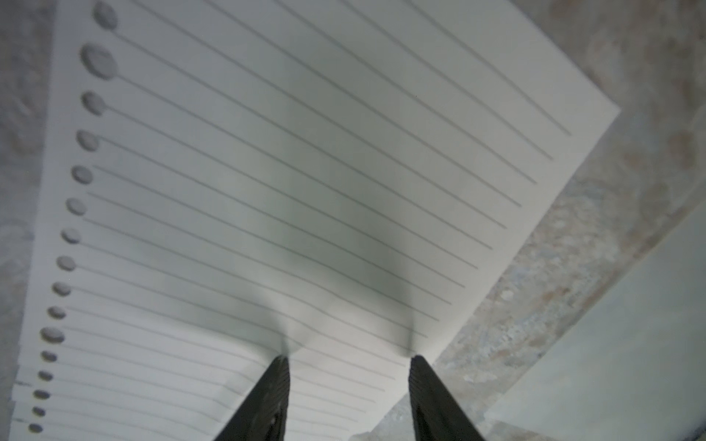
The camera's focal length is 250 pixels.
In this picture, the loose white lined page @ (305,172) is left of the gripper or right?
Left.
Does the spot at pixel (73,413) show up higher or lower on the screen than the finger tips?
Lower.
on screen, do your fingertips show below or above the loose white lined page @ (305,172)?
Below.
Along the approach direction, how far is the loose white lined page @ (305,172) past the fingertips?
1.3 cm.
